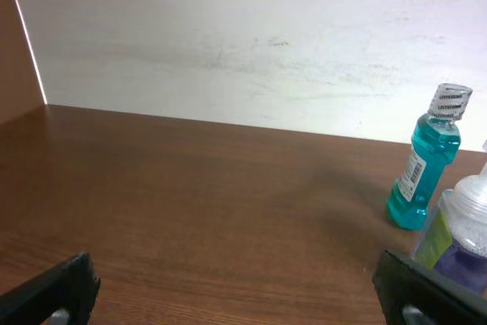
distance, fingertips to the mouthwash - 315 mm.
